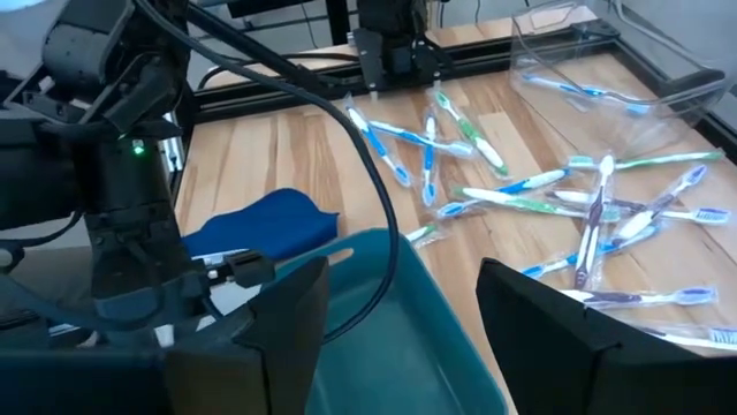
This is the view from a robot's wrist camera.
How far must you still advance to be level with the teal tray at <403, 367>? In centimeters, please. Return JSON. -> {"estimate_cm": 18.0}
